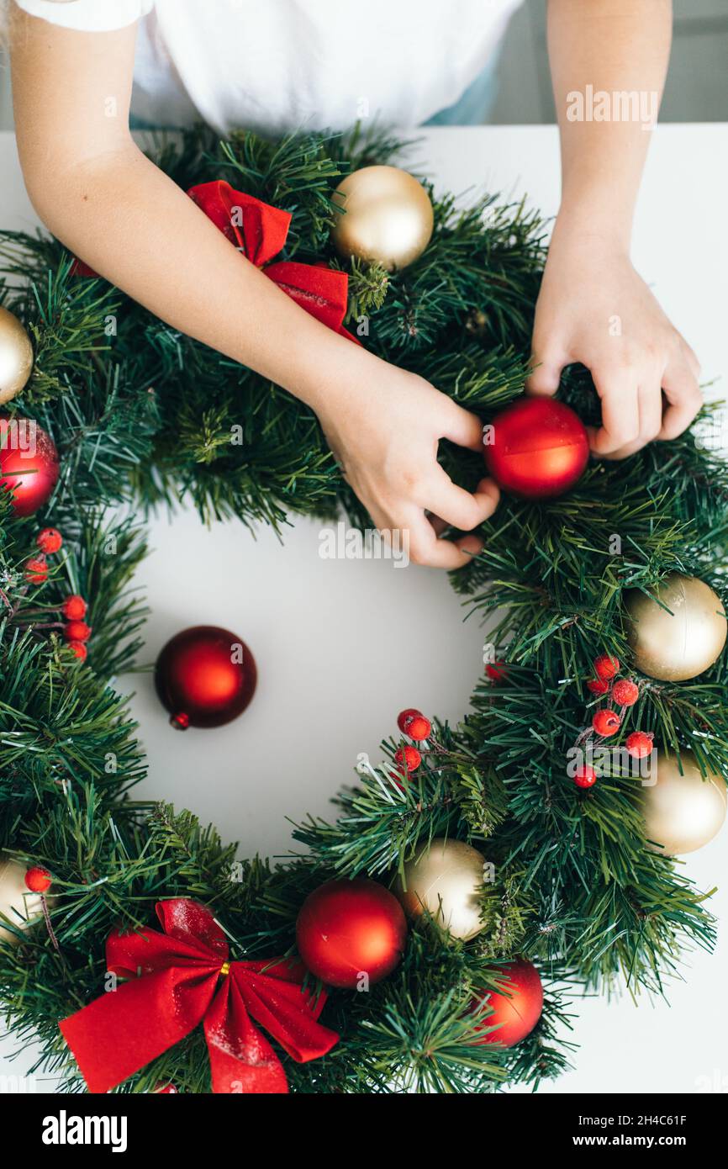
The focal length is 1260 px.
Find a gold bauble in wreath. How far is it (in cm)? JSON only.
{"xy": [382, 216], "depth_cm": 71.3}
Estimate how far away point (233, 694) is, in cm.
74.0
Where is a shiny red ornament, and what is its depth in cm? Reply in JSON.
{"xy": [350, 932], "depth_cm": 65.2}
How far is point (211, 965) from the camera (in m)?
0.673
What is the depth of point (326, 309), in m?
0.712
